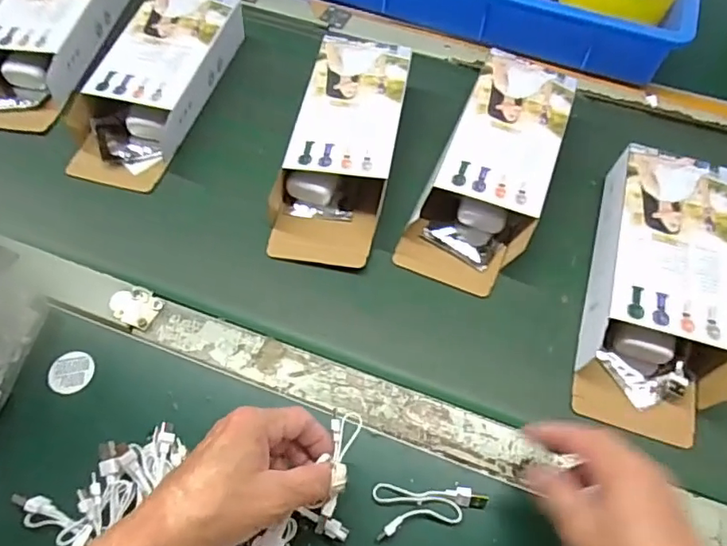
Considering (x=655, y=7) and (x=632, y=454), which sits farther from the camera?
(x=655, y=7)

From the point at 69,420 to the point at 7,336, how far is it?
79mm

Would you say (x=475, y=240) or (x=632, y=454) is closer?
(x=632, y=454)

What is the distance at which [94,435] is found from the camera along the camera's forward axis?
1.389ft

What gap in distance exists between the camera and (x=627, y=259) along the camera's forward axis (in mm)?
449

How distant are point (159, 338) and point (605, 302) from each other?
0.369m

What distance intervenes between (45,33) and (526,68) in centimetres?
50.5

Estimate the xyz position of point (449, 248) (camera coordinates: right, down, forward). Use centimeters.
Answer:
(8.1, -2.3, 51.4)

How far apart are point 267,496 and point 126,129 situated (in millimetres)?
426

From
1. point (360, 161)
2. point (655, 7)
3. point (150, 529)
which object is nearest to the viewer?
point (150, 529)

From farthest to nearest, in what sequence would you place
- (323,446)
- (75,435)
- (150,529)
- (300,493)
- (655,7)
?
1. (655,7)
2. (75,435)
3. (323,446)
4. (300,493)
5. (150,529)

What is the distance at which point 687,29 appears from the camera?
1.818 feet

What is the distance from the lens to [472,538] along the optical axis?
0.377m

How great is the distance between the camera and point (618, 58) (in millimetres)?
601

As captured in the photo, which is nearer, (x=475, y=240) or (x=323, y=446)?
(x=323, y=446)

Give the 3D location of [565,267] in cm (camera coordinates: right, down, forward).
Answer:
(18.9, -0.5, 51.0)

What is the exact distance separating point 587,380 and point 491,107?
0.272 m

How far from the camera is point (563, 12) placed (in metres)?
0.582

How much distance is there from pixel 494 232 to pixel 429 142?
0.129 m

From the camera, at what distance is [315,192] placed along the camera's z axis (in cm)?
51.2

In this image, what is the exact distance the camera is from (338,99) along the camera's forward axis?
21.16 inches

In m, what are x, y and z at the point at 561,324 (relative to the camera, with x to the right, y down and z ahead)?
(0.173, 0.045, 0.476)

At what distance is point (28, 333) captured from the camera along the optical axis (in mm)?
420
